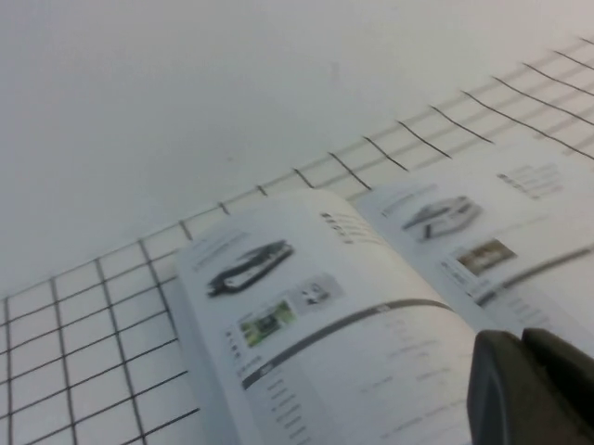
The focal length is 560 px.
1. How far off is the spot at pixel (146, 209) from whoever took this picture?
about 56.8 cm
2. I'd like the distance from the camera to the spot at pixel (73, 190).
about 51.8 cm
3. Determine whether the spot at pixel (469, 244) is positioned at a distance of less than 100 cm from the camera.
yes
4. Let me know the depth of the spot at pixel (482, 129).
about 64.2 cm
5. Could you estimate how far the spot at pixel (449, 232) is from the camera?
about 51.8 cm
